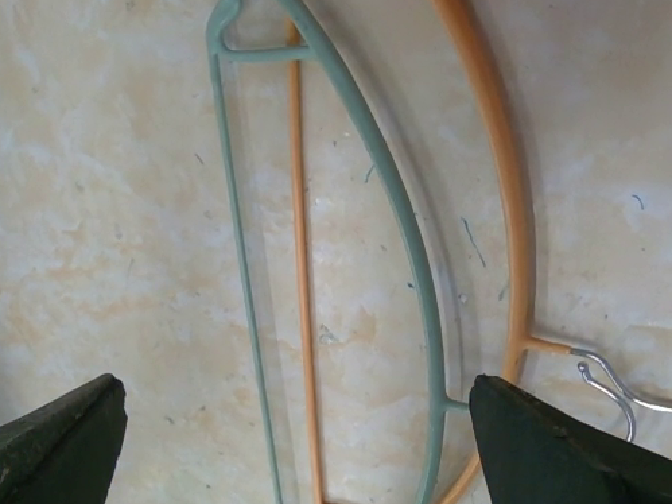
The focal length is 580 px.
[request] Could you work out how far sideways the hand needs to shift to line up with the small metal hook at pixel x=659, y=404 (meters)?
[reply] 0.15 to the right
